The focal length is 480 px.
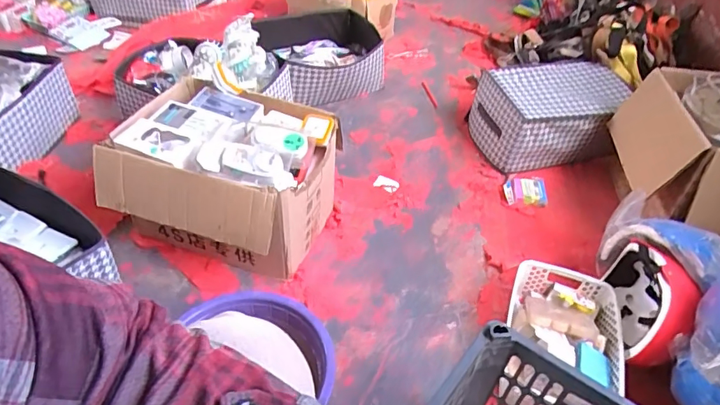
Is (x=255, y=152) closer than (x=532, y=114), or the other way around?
(x=255, y=152)

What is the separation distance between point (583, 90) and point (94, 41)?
201.3cm

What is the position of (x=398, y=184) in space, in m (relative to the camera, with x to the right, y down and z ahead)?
(0.104, -0.049, 1.291)

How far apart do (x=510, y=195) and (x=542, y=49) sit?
69.4cm

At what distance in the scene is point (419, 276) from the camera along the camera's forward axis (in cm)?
106.4

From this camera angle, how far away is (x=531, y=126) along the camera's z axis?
1242 millimetres

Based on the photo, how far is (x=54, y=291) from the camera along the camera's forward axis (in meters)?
0.265

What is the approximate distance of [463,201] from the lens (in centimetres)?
126.4

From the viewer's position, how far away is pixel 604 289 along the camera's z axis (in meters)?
0.955

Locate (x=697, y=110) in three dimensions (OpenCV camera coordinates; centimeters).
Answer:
(78.1, -21.3, 111.0)

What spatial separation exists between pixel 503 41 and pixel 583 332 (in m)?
1.393

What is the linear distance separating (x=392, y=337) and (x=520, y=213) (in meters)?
0.514

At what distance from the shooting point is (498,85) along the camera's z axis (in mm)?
1359

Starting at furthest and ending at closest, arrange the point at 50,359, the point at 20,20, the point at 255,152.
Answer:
1. the point at 20,20
2. the point at 255,152
3. the point at 50,359

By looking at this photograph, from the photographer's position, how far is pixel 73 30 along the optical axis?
6.902 feet

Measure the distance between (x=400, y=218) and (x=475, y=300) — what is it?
284mm

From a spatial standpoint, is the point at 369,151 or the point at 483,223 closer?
the point at 483,223

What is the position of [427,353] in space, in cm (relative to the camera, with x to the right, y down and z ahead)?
(12.9, 29.1, 92.4)

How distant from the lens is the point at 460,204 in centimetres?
125.3

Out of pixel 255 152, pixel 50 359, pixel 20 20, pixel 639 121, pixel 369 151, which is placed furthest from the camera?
pixel 20 20

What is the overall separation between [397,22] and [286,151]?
1.295 meters

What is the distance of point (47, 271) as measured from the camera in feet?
0.879

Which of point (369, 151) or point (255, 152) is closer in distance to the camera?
point (255, 152)
